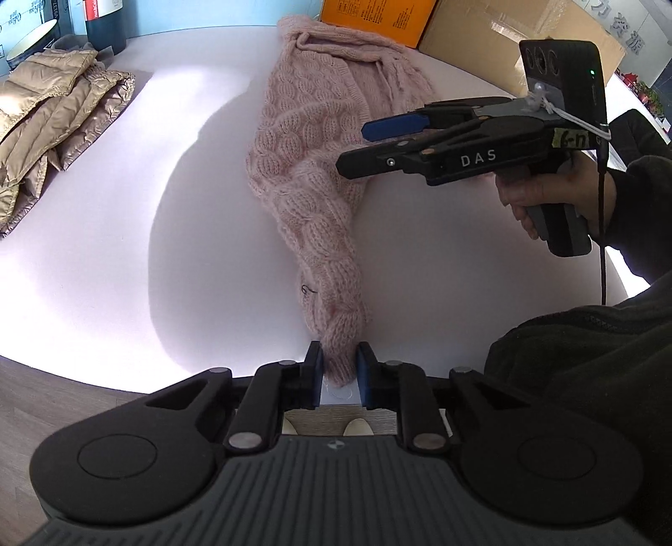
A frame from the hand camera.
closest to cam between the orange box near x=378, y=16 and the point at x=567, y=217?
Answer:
Going with the point at x=567, y=217.
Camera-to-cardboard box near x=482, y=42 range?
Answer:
Somewhere near 42.5 centimetres.
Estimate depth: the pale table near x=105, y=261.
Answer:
Maybe 16.7 centimetres.
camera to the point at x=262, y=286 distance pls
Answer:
It's 18.6 centimetres away.
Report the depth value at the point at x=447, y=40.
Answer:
Approximately 44.2 centimetres.
